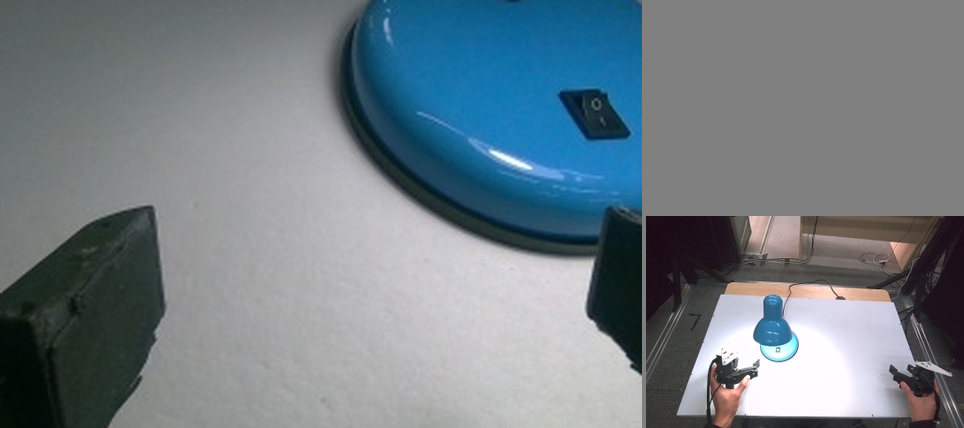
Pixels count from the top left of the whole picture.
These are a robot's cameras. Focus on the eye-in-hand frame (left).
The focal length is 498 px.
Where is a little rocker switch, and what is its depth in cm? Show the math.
Pixel: (597, 115)
Edges: (579, 90), (611, 138)
Size in the image = √((611 − 579)² + (138 − 90)²) = 58 px
Physical size ≈ 1.9 cm
Depth = focal length × physical size ÷ size in the image = 498 × 1.9 ÷ 58 = 16.3 cm
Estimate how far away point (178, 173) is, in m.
0.157
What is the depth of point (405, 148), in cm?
15.8
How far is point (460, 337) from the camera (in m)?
0.136
